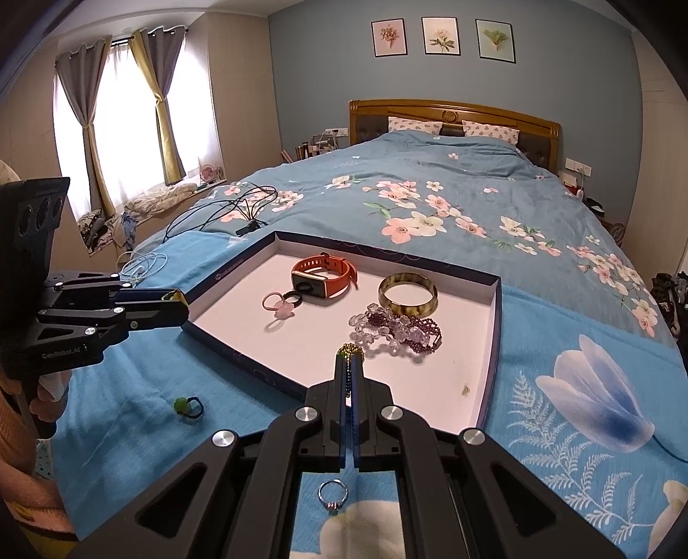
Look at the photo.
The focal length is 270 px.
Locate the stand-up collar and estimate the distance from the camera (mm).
I can't see the stand-up collar here.
